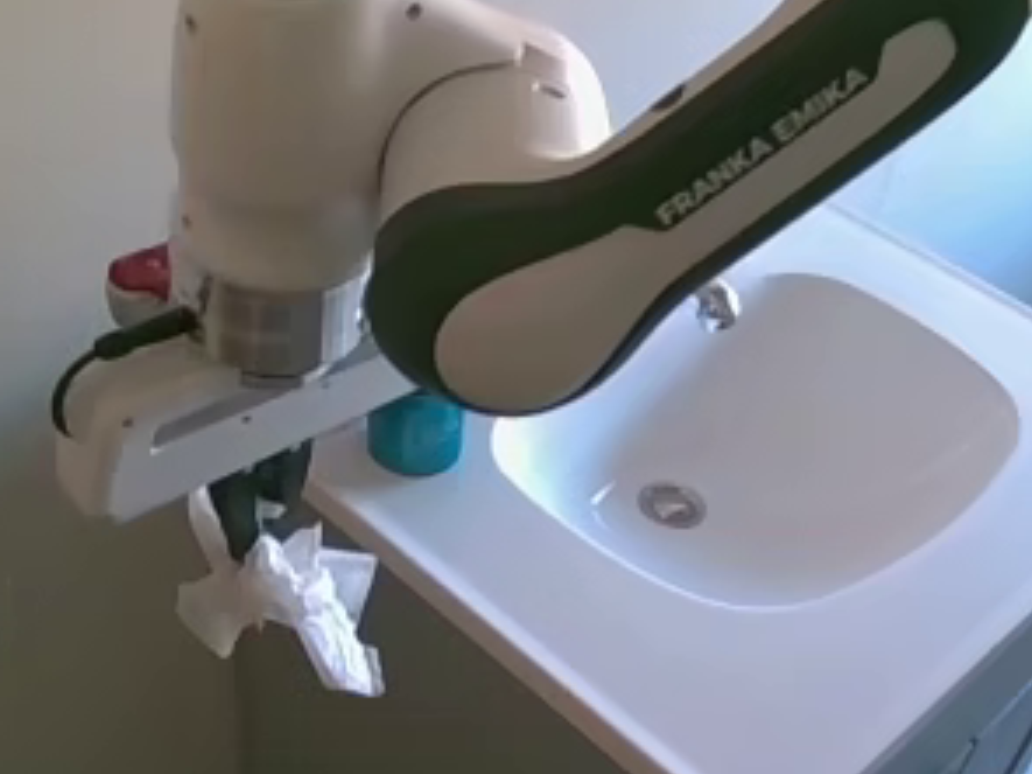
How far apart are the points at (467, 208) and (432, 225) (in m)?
0.014
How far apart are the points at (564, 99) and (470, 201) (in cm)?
8.7
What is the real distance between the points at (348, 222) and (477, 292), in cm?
11.2
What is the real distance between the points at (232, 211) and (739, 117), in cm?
21.0
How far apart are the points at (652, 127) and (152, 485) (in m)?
0.293
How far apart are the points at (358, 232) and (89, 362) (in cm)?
12.4
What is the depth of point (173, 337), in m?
0.588
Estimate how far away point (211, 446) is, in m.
0.635
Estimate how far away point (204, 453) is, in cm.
63.5
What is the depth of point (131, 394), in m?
0.579
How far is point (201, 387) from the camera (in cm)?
60.2
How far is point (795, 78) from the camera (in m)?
0.449
